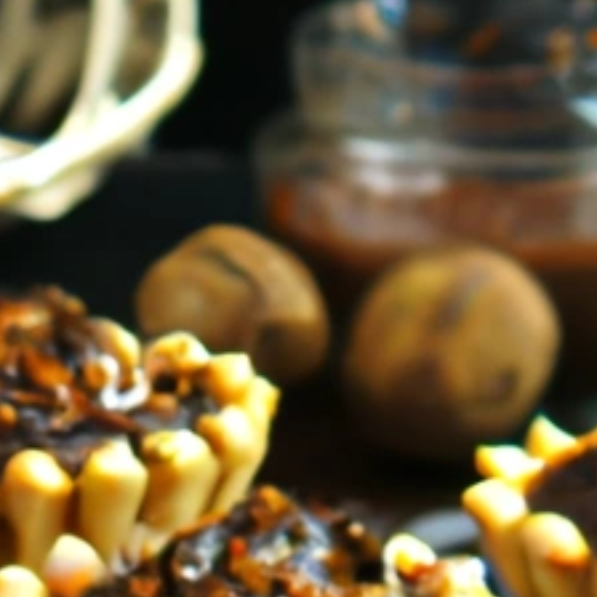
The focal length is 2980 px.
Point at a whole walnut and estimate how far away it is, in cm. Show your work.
Pixel: (449, 353)
Endpoints: (366, 433), (531, 275)
Size in pixels = sqrt((531 - 366)**2 + (433 - 275)**2) = 228 px
Real size ~ 3.3 cm
Distance from the camera = focal length * real size / size in pixels = 2980 * 3.3 / 228 = 43.1 cm
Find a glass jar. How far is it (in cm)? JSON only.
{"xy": [502, 153], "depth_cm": 46.8}
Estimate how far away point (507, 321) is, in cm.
43.4
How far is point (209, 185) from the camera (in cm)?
55.9
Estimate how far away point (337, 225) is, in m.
0.47
